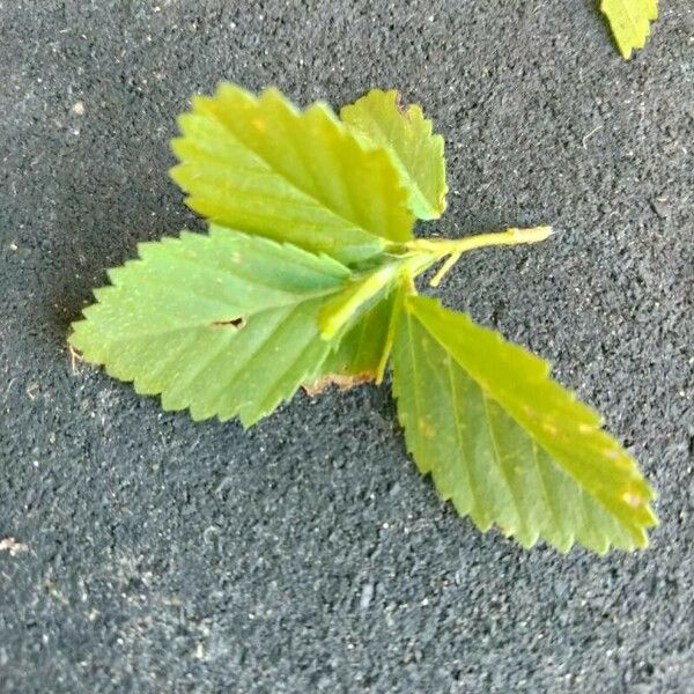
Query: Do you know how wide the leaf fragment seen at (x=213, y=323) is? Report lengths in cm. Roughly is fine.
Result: Maybe 2 cm.
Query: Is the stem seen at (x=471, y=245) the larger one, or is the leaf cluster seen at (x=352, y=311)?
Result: my pick is the leaf cluster
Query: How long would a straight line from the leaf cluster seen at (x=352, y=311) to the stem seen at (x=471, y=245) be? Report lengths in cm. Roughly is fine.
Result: ~2 cm
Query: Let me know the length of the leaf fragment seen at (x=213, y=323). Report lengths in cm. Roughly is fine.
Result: Roughly 3 cm at its longest.
